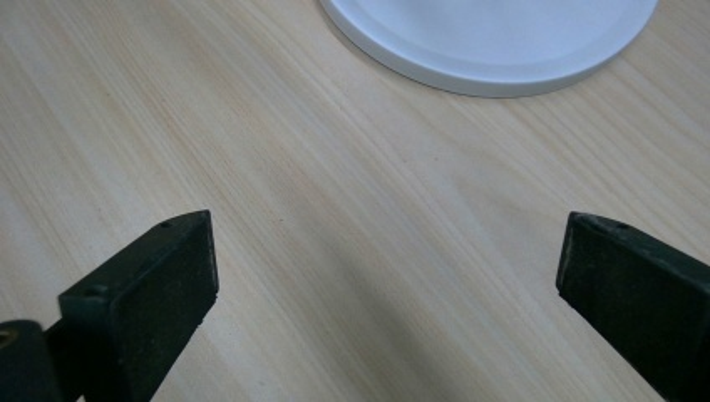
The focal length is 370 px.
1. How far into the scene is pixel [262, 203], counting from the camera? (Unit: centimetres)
roughly 17.3 cm
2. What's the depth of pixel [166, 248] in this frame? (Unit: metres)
roughly 0.071 m
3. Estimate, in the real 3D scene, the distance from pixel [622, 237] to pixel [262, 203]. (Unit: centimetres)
roughly 13.9 cm
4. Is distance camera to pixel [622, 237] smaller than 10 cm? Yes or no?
yes
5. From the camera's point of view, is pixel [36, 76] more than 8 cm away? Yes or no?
yes
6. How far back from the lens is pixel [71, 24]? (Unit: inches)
roughly 7.8 in
